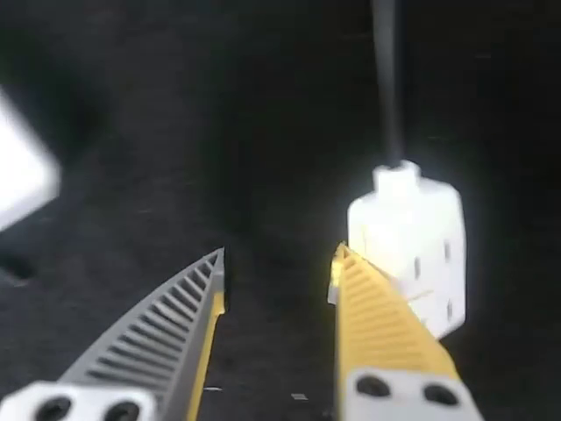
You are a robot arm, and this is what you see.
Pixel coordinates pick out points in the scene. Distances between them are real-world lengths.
direct distance the spot at pixel (x=345, y=200)–the spot at pixel (x=188, y=104)	0.06 m
the spot at pixel (x=188, y=104) z-depth	0.12 m
distance from camera to the spot at pixel (x=45, y=34)	0.11 m
lens-to-spot at pixel (x=516, y=85) distance	0.12 m
the spot at pixel (x=470, y=218) distance to camera	0.14 m
straight-line distance the spot at pixel (x=516, y=85) to the spot at pixel (x=404, y=262)	0.06 m
depth reading for the spot at pixel (x=345, y=200)	0.13 m
point-to-point distance the spot at pixel (x=45, y=34)–the spot at pixel (x=470, y=218)	0.14 m
